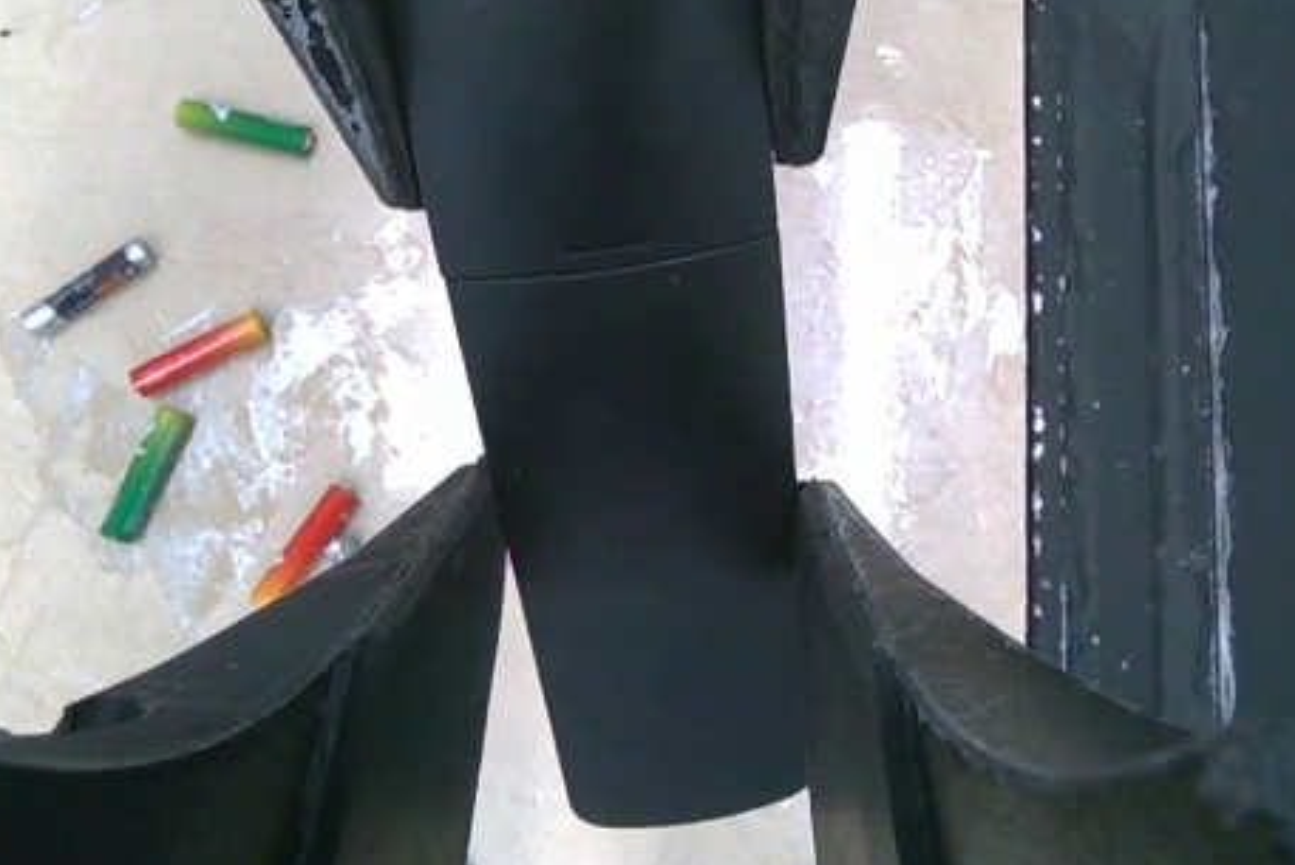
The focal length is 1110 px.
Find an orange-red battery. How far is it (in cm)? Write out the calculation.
Location: (247, 330)
Edge pixels: (135, 385), (266, 323)
Span in the image = sqrt((266 - 135)^2 + (385 - 323)^2) = 145 px
Real span: about 4.4 cm
Depth = focal length * real span / span in the image = 1110 * 4.4 / 145 = 33.7 cm
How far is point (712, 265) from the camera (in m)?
0.123
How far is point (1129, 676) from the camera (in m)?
0.355
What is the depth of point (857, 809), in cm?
9.3
